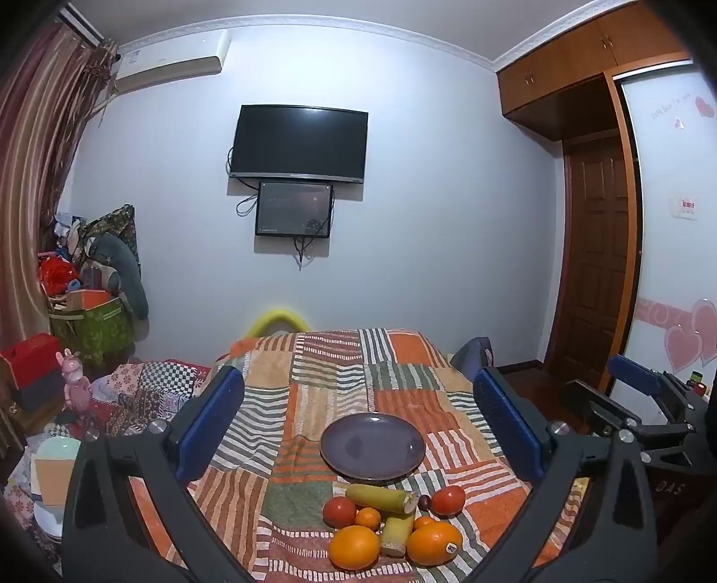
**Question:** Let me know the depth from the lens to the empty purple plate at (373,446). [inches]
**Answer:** About 18 inches.

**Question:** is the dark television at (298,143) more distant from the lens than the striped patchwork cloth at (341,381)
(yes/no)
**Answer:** yes

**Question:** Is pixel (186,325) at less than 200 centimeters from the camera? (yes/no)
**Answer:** yes

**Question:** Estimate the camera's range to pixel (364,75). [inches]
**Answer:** It's roughly 53 inches from the lens.

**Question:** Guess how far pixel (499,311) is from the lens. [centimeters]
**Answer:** The camera is 184 centimeters from pixel (499,311).

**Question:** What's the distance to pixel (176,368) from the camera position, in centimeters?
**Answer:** Roughly 81 centimeters.

